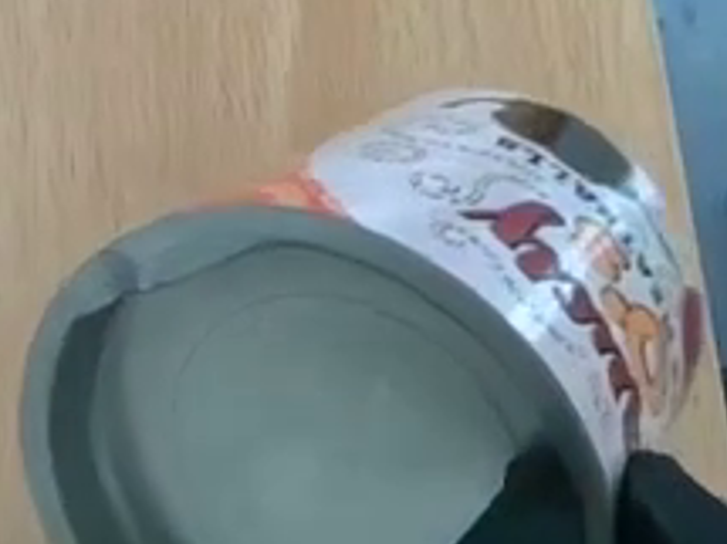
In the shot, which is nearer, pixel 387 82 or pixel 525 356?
pixel 525 356

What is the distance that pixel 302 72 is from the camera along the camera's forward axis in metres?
0.19

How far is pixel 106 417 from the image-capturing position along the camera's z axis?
0.413 feet

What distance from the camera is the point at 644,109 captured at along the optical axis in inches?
7.73

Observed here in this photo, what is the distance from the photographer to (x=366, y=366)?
119mm

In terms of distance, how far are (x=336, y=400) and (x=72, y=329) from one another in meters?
0.03

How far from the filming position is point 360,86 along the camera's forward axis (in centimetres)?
18.9

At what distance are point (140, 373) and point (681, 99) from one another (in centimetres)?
108.9

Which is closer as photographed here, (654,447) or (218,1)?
(654,447)

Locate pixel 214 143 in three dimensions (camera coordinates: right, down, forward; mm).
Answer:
(-24, -21, 184)

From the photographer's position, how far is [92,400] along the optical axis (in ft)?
0.41

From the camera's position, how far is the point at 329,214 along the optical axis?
10.1cm

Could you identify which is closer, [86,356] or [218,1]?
[86,356]

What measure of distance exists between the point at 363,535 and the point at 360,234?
0.04m

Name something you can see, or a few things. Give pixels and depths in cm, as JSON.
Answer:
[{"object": "grey-topped can", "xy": [360, 424], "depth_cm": 12.1}]

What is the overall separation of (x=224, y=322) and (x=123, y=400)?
16mm

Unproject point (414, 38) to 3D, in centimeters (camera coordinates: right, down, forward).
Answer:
(0.9, -4.0, 19.2)

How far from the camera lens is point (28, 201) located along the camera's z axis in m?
0.18
